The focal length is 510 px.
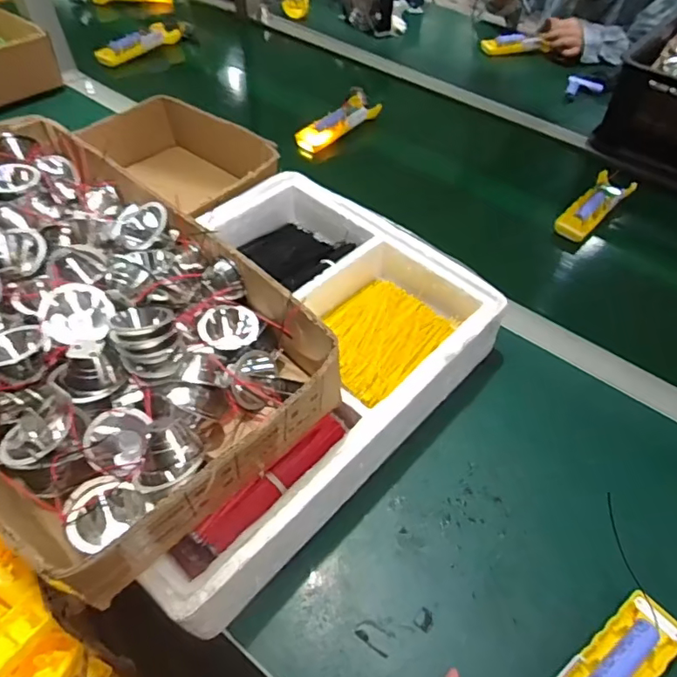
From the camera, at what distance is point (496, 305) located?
1.597 feet

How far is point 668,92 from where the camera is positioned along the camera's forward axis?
71.8 centimetres

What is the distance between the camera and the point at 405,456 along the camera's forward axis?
0.463 m

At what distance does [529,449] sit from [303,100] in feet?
3.348

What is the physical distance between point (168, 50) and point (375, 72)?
42.9cm

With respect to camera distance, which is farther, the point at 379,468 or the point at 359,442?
the point at 379,468

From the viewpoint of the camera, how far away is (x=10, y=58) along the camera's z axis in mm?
809

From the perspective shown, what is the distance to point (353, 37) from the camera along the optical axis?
112.3 cm

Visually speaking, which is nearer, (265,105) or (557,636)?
(557,636)

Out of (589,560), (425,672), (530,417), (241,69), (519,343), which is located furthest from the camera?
(241,69)

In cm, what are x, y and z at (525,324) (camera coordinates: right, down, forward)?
(21.9, -1.6, 57.7)

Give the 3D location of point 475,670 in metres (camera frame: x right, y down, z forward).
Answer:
(0.100, 0.240, 0.364)

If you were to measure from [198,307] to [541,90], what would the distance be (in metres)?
1.022

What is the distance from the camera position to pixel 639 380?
0.516 m

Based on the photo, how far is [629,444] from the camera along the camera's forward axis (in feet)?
1.509

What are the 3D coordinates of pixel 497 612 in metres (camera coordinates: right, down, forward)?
(0.124, 0.212, 0.388)

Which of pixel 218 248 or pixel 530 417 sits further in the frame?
pixel 530 417

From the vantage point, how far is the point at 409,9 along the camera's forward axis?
115.6 centimetres

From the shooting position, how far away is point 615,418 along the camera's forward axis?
473 mm

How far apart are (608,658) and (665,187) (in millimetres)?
725

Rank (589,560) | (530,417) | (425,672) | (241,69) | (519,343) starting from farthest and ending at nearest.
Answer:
(241,69), (519,343), (530,417), (589,560), (425,672)

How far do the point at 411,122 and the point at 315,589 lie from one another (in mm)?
1028

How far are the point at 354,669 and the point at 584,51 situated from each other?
3.837 ft
